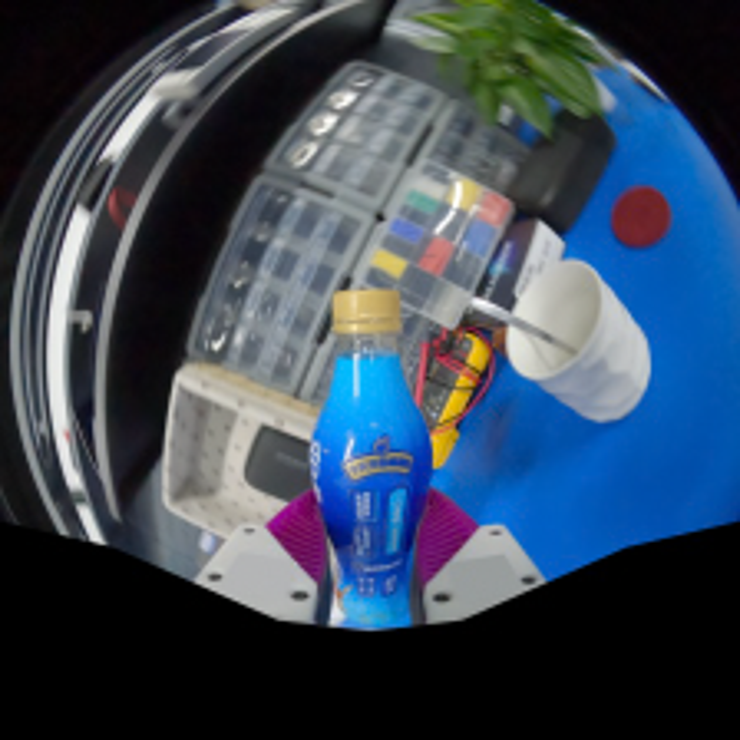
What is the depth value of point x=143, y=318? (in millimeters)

Around 284 mm.

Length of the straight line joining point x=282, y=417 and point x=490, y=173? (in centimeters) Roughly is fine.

Around 46 cm.

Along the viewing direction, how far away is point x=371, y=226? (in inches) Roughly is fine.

Around 14 in.

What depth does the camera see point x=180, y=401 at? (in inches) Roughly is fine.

Around 12 in.

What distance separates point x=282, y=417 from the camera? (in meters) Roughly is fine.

Around 0.31 m.

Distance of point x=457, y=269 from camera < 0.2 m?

No.

